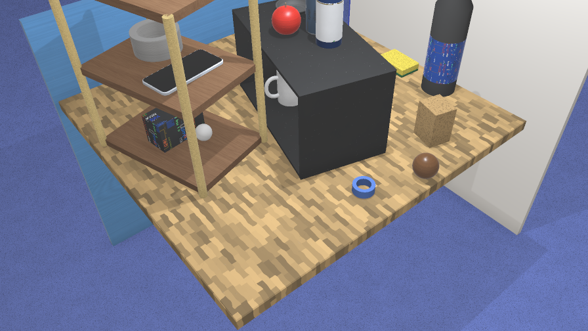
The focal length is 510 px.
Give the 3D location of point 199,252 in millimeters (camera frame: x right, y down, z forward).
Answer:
(-182, 166, 983)

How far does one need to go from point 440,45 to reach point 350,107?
0.358 meters

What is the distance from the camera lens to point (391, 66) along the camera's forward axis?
3.441ft

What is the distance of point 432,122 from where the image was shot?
1150 millimetres

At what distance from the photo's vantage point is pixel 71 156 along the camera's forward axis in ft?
6.943

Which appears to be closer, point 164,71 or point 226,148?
point 164,71

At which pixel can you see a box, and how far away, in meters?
[434,120], 1.139 meters

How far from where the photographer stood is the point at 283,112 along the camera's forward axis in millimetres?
1293

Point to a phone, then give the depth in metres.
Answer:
(192, 69), 1.051 metres

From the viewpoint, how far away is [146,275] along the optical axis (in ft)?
5.490

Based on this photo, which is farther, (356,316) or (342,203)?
(356,316)

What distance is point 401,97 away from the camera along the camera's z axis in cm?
134.4

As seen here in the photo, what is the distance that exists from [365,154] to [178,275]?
0.833m

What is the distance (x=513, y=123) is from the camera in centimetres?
125.5

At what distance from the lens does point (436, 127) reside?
3.793ft

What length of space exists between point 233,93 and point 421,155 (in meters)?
0.544

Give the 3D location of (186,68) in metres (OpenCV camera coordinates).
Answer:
(-0.222, -0.199, 1.055)

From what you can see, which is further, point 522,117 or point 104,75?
point 522,117

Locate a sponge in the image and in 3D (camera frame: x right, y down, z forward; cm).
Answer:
(401,62), at (29.7, -28.4, 142.2)

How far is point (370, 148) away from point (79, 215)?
47.95 inches
